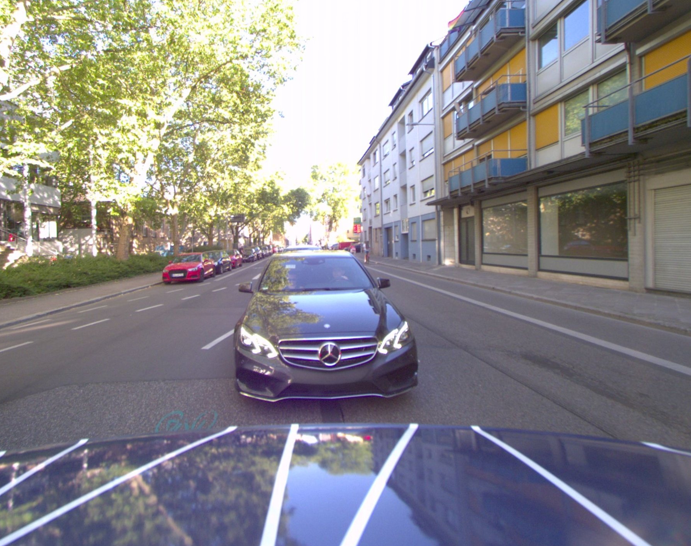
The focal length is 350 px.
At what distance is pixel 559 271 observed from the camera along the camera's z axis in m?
13.1

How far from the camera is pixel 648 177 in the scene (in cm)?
965

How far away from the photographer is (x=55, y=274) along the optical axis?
38.3 ft

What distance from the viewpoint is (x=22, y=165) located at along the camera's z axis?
9921 millimetres

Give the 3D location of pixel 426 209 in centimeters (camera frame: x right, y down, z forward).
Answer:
(518, -434, 2460)

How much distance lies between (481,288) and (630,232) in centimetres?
431

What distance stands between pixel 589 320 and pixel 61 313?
13.1 m

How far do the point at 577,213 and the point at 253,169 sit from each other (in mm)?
23685

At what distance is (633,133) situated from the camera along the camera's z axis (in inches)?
328

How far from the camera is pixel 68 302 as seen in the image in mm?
10293

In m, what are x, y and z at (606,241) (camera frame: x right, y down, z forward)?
(12.12, -1.59, 18.68)

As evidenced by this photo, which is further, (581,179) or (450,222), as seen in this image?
(450,222)

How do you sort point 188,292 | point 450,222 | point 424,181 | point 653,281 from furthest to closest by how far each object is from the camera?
point 424,181
point 450,222
point 188,292
point 653,281

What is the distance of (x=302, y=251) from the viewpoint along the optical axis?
11340mm

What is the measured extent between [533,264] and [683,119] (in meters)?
7.13

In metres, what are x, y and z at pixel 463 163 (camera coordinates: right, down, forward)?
(5.99, -5.81, 19.28)

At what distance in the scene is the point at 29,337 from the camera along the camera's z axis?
6.48 metres

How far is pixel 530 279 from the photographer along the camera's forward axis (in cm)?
1446

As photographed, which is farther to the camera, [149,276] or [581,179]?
[149,276]

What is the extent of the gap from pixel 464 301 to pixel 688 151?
18.9ft

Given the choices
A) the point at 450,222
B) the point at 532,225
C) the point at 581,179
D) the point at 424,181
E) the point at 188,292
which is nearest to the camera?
the point at 581,179

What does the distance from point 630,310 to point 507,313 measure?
2450 mm

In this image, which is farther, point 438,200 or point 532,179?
point 438,200
